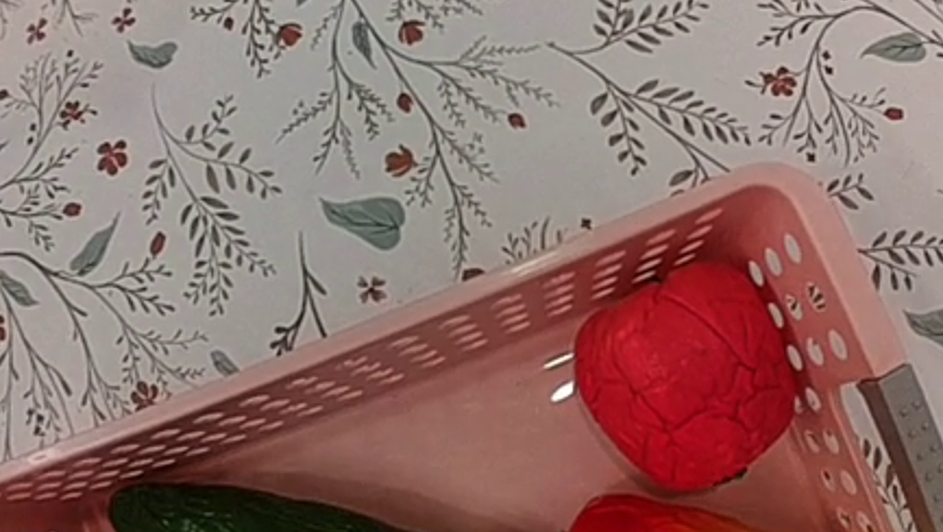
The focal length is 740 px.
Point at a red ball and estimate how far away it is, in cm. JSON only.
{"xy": [687, 382], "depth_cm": 19.1}
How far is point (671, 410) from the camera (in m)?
0.192
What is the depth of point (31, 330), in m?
0.270
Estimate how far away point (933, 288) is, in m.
0.254
